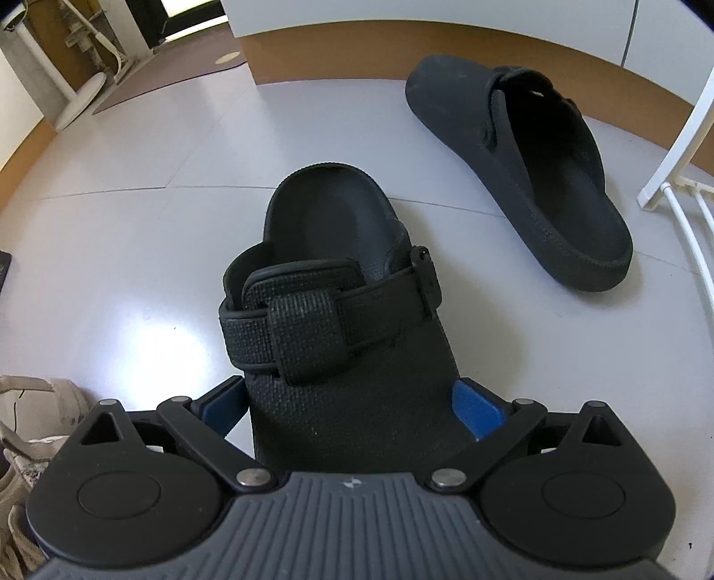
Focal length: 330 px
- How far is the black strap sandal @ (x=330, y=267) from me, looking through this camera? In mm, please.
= 99
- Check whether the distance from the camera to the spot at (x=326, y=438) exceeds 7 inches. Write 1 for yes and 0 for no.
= 0
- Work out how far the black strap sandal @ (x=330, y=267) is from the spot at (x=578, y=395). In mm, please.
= 162
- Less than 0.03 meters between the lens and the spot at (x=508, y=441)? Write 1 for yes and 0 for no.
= 0
